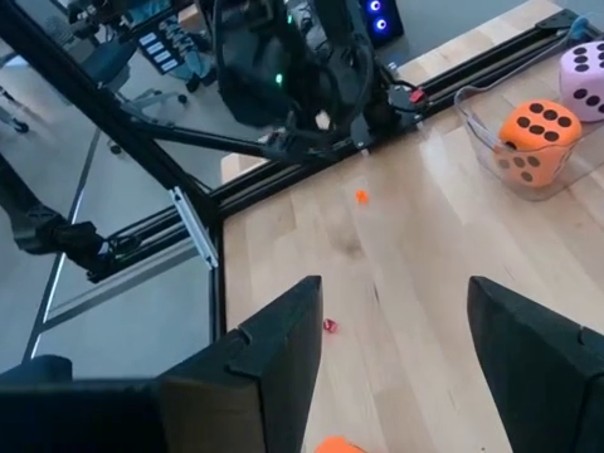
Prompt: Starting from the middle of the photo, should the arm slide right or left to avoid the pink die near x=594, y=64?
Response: left

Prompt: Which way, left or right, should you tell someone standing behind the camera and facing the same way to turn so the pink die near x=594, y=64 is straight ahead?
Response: right

